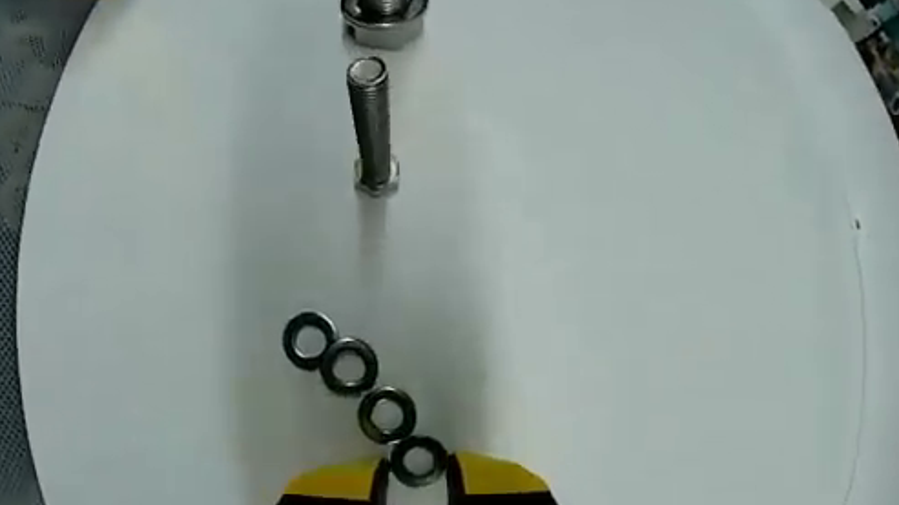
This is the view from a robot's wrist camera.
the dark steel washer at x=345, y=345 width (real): 2.0 cm
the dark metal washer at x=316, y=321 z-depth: 12.9 cm
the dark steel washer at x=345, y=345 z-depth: 12.8 cm
